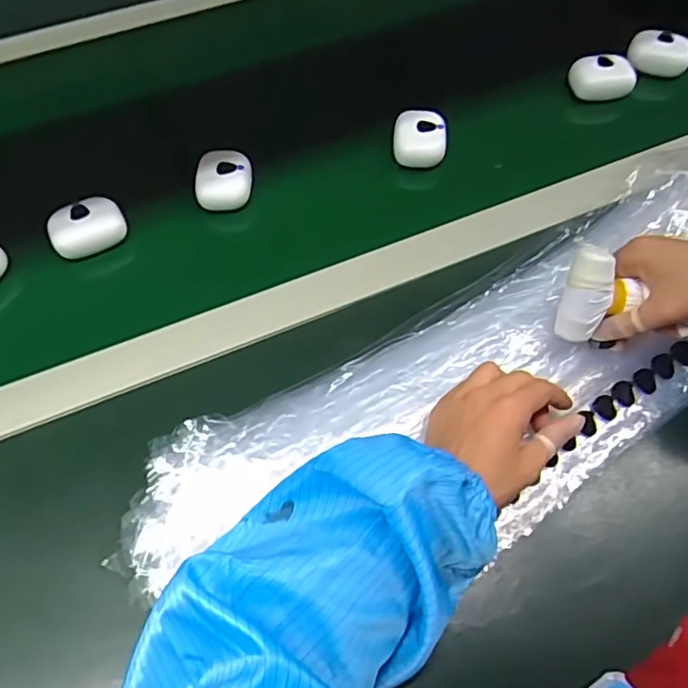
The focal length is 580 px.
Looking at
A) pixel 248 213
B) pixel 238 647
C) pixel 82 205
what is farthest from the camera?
pixel 248 213

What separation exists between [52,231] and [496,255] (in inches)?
14.25

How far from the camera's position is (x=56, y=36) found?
66.4 cm

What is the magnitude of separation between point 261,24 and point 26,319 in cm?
41.1

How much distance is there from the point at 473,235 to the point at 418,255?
52 mm

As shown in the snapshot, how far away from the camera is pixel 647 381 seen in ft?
1.359

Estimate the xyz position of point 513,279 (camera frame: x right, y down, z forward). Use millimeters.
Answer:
(130, -50, 451)

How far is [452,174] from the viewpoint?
541 millimetres

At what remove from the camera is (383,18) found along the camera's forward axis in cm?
65.8

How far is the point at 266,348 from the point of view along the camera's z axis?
1.459 feet

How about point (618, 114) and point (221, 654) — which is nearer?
point (221, 654)

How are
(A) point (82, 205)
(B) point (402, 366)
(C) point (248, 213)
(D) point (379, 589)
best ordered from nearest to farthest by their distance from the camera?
(D) point (379, 589) < (B) point (402, 366) < (A) point (82, 205) < (C) point (248, 213)

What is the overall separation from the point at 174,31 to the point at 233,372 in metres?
0.442

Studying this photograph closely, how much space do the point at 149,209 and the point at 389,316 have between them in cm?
24.1

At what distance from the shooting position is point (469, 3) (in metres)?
0.641

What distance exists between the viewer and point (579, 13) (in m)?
0.703

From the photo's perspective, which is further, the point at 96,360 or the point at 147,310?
the point at 147,310

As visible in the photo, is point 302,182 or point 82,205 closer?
point 82,205

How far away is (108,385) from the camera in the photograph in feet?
1.402

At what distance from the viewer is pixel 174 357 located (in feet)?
1.433

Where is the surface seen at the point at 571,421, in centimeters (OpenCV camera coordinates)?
(14.3, 4.9, 36.7)

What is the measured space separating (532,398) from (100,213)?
369mm

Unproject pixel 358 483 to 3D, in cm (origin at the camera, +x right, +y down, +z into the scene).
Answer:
(0.8, 7.3, 30.4)
